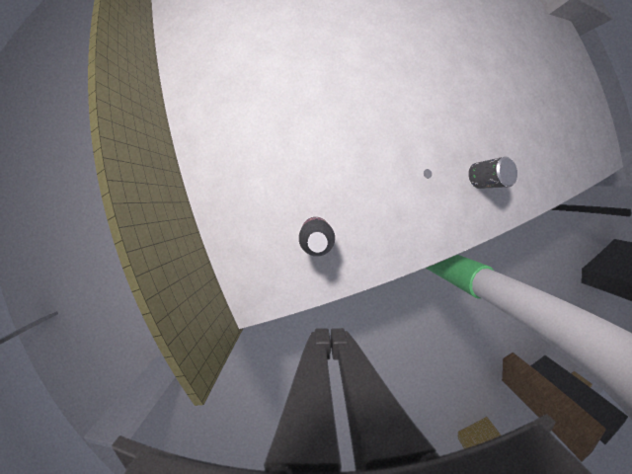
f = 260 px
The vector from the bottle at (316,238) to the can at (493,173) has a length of 0.403 m.
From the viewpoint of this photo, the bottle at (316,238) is 0.398 m away.
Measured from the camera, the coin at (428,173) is 0.552 m away.
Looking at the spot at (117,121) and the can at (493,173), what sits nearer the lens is the spot at (117,121).
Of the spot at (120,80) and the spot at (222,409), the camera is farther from the spot at (222,409).
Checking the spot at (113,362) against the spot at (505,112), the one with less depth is the spot at (505,112).
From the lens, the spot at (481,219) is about 0.570 m away.
